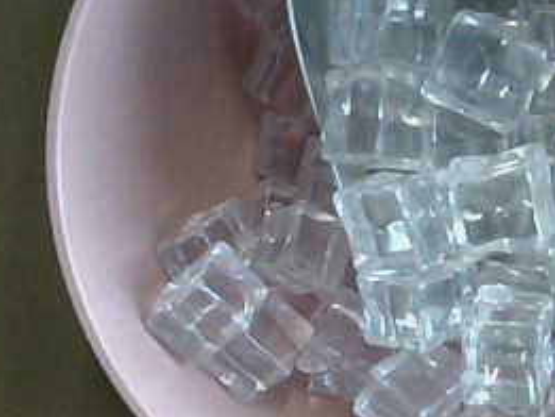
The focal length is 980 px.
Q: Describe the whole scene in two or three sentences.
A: A pale pink bowl sits on a dark olive-brown surface, with clear cubes that look like ice inside it. More of the cubes are heaped on a greyish, smooth-edged surface that covers the right side of the view.
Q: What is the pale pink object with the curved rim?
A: A bowl
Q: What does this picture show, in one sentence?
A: It shows a close view of clear, ice-like cubes in and above a pale pink bowl.
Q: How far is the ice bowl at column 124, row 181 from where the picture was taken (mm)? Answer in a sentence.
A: It's 272 mm away.
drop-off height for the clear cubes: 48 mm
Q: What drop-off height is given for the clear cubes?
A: The drop-off height given is 48 mm.
